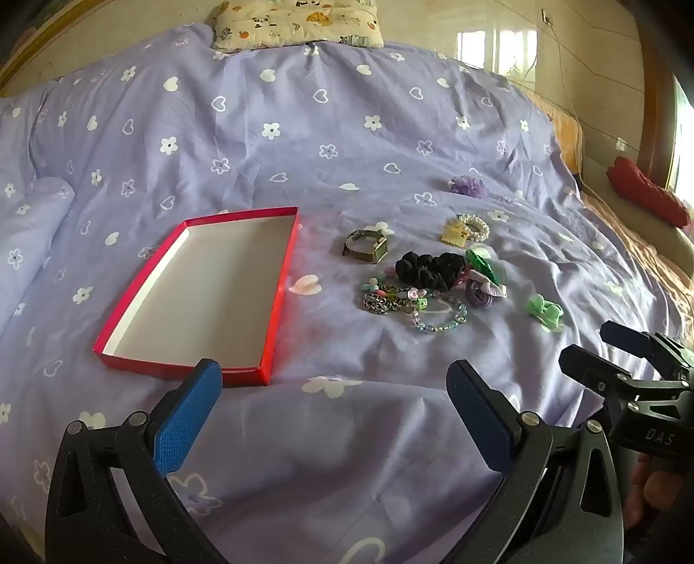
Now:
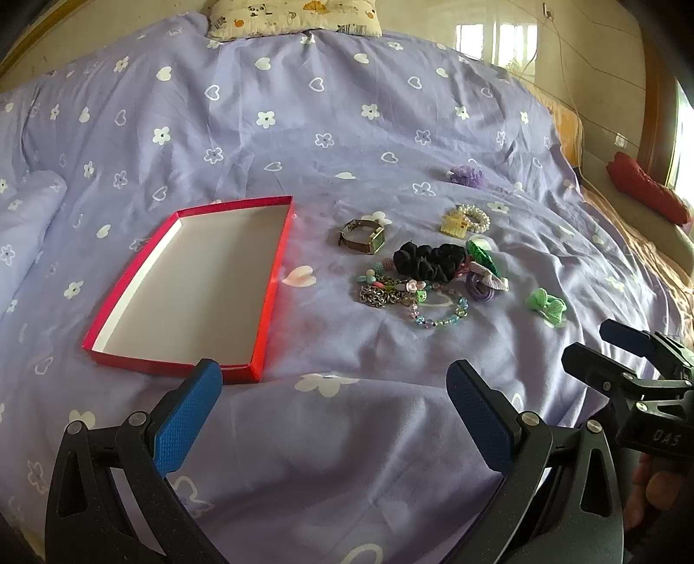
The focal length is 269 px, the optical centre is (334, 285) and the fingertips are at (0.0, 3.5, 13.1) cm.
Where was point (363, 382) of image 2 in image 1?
[366, 383]
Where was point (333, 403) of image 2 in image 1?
[338, 403]
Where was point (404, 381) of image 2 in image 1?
[406, 383]
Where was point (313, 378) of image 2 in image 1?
[319, 380]
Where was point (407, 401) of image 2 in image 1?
[408, 402]
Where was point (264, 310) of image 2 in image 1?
[272, 317]
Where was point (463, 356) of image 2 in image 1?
[462, 357]
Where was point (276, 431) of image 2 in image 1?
[284, 431]
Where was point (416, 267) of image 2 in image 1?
[417, 276]
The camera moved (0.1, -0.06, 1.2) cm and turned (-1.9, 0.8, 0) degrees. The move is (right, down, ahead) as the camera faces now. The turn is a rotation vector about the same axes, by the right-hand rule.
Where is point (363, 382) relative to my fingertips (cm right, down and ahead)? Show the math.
In image 1: (366, 383)
Lens distortion: small
Corrected for the turn = (366, 383) rotated by (1.9, -0.8, 0) degrees = (362, 373)
Disparity in y = 373 - 382 = -9 px, too small to triangulate
Depth by eye ~ 16.5 cm
Right of the camera ~ 1.8 cm
Down from the camera ~ 6.2 cm
Offset = (right, down, depth) - fingertips = (1.8, 6.2, 16.5) - (0.0, 3.5, 13.1) = (1.8, 2.7, 3.4) cm
Would closing now pinch that exact spot? no
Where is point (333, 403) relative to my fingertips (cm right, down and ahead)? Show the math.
In image 1: (338, 403)
Lens distortion: too large to triangulate
Depth by eye ~ 15.4 cm
Right of the camera ~ -0.1 cm
Down from the camera ~ 7.2 cm
Offset = (right, down, depth) - fingertips = (-0.1, 7.2, 15.4) - (0.0, 3.5, 13.1) = (-0.1, 3.7, 2.3) cm
Would closing now pinch that exact spot? no
